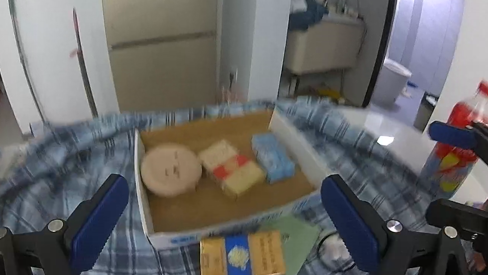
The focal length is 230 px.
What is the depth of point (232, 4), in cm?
143.8
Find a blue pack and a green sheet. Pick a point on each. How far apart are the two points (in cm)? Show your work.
Blue pack: pixel (271, 158), depth ≈ 33.4 cm
Green sheet: pixel (297, 235), depth ≈ 24.8 cm
Offset across the image ≈ 8.7 cm
Depth offset = 33.4 − 24.8 = 8.6 cm
Distance = √(offset across the image² + depth offset²) = √(8.7² + 8.6²) = 12.2 cm
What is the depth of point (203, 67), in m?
1.180
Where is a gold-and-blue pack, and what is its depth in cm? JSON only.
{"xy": [241, 257], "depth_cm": 20.4}
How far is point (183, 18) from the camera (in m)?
1.007
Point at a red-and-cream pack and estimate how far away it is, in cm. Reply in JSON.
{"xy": [230, 169], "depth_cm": 31.6}
